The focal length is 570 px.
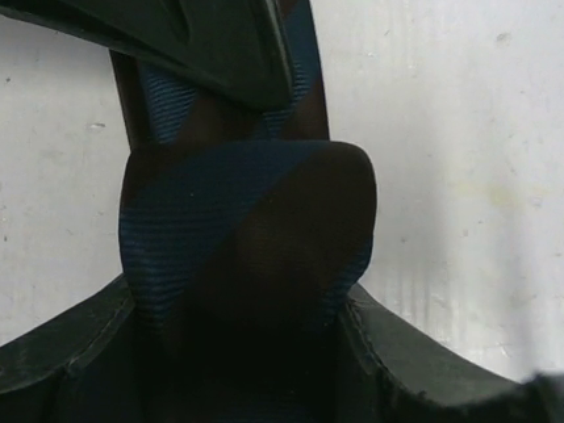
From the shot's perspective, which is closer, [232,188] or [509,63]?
[232,188]

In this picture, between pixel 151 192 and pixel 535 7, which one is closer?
pixel 151 192

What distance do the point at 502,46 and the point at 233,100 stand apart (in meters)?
0.091

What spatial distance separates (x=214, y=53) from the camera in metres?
0.145

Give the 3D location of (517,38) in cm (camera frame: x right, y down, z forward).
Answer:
(7.6, -5.6, 18.4)

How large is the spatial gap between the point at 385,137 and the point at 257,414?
9.3 centimetres

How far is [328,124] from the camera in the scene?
17.5 cm

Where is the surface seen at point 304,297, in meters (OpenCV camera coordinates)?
(0.004, 0.017, 0.113)

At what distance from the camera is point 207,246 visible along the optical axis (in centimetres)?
11.1

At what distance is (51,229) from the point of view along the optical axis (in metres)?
0.165

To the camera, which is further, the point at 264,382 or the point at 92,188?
the point at 92,188

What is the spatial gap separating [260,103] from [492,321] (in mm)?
91

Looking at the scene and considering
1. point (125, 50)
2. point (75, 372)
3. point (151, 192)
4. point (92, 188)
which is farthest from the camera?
point (92, 188)

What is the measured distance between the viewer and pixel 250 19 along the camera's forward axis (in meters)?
0.138

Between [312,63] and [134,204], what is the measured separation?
84mm

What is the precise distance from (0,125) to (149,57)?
0.059 m

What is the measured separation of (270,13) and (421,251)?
0.265ft

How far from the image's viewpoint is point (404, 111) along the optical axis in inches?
7.00

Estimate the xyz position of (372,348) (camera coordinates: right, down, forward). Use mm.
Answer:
(13, 20, 85)

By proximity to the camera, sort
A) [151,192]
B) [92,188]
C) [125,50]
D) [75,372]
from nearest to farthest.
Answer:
[75,372] → [151,192] → [125,50] → [92,188]

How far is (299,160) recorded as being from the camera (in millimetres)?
119

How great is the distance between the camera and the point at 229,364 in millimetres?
117

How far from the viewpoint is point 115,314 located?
3.83 inches
